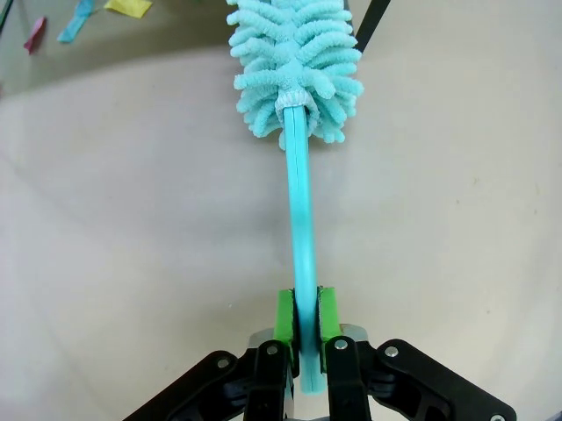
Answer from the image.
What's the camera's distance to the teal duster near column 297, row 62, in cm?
13.3
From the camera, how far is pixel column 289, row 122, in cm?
13.6
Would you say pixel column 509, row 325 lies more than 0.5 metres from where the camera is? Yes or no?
No
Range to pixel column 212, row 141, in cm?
22.7
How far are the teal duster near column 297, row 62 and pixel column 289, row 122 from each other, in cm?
2.9
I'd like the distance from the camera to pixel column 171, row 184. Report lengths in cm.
22.5
